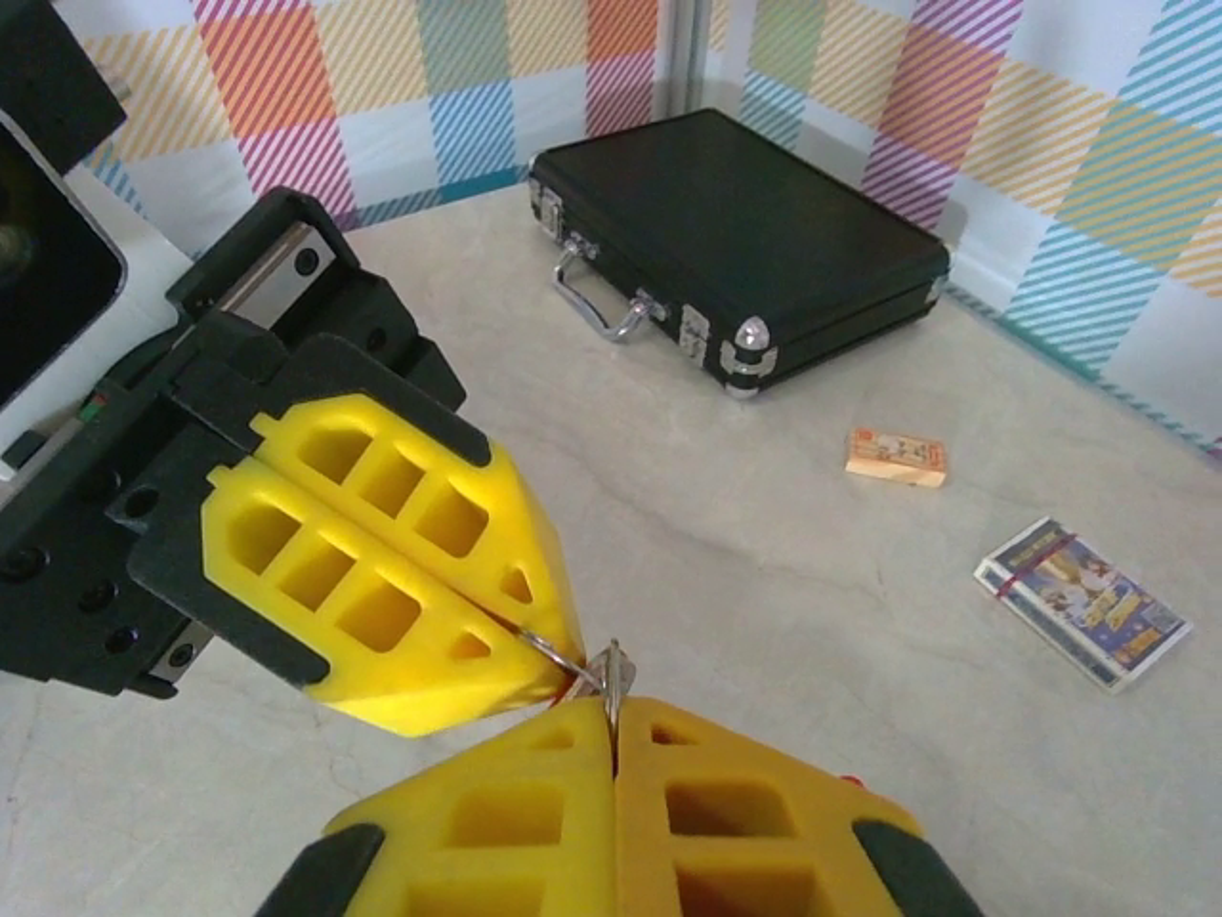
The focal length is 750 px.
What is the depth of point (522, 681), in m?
0.116
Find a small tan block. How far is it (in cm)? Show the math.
Location: (896, 455)
Opposite edges: (848, 449), (946, 466)
Apparent size = √((946 - 848)² + (466 - 449)²) = 99 px
True size ≈ 6.1 cm
Distance from the camera = focal length · true size / apparent size = 750 · 6.1 / 99 = 46.2 cm
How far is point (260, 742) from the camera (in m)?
0.353
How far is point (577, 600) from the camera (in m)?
0.412
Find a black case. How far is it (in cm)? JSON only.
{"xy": [745, 249], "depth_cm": 53.5}
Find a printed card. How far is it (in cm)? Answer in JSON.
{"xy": [1081, 598], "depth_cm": 39.9}
